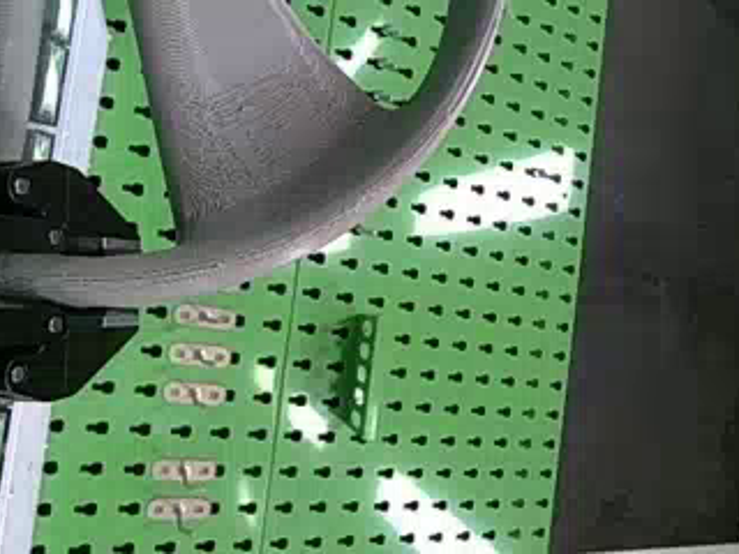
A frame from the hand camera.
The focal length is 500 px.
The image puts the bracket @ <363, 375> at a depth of 67.7 cm.
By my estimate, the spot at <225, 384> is 64.5 cm from the camera.
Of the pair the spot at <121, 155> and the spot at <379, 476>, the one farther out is the spot at <379, 476>.
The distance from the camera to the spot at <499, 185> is 81.8 cm.
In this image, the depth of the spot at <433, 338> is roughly 76.7 cm.
